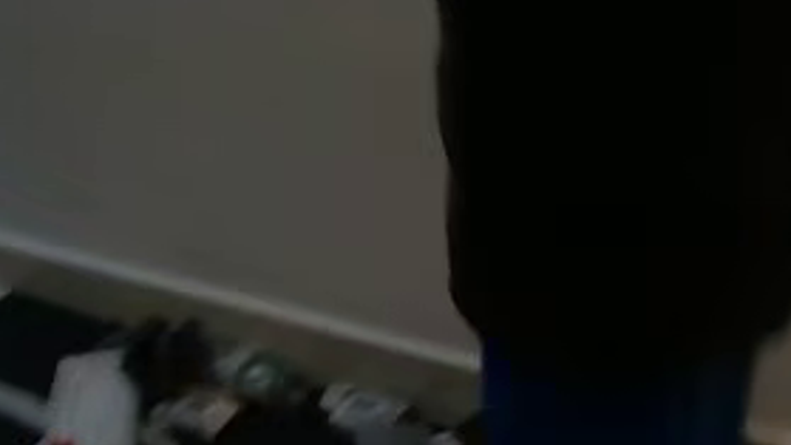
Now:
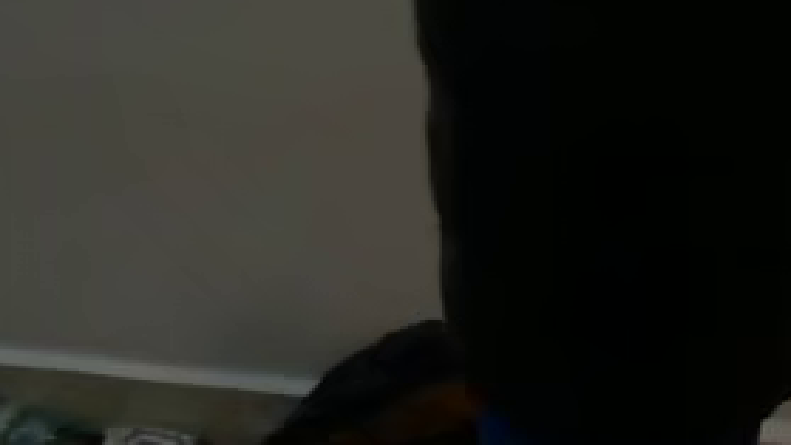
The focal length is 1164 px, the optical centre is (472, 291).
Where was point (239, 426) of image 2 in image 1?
[449, 400]
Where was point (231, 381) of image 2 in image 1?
[454, 356]
